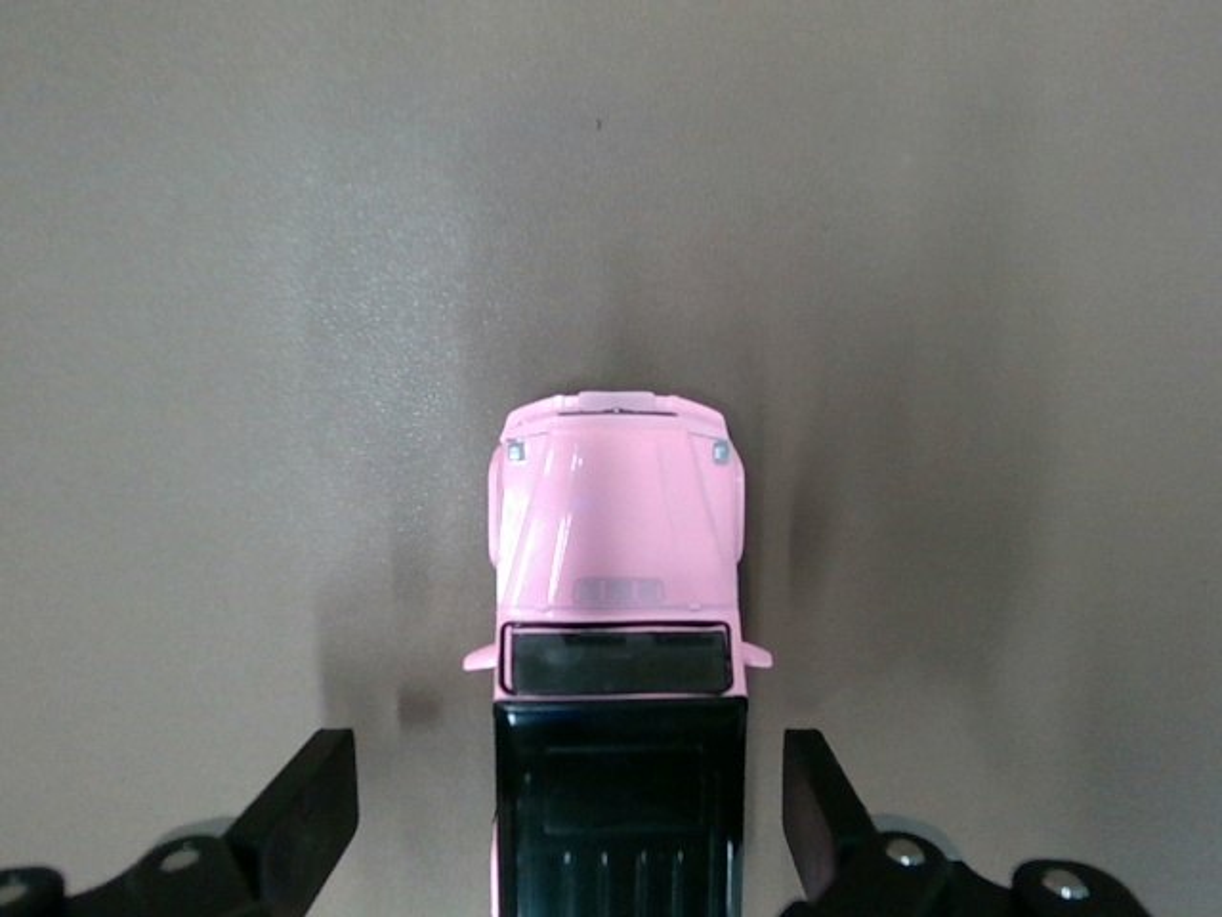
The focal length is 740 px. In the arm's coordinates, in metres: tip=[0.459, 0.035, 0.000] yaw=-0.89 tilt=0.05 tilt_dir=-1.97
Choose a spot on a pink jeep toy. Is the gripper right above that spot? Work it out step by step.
Pink jeep toy: pixel (621, 658)
Where the gripper would land: (570, 746)
Error right in the image ≈ 0.012 m
Error up in the image ≈ 0.032 m
Image right, in the arm's axes = (cos(yaw), sin(yaw)) = (cos(-0.89), sin(-0.89)) = (0.629, -0.777)
Image up, in the arm's axes = (-sin(yaw), cos(yaw)) = (0.777, 0.629)
Move = error right × image right + error up × image up = 0.012 × (0.629, -0.777) + 0.032 × (0.777, 0.629) = (0.032, 0.011) m
Goal = tip + move = (0.459, 0.035) + (0.032, 0.011) = (0.491, 0.046) m
Length of the move = √(0.032² + 0.011²) = 0.034 m
Lined up (within 0.02 m)? 0.034 ≥ 0.02, so no
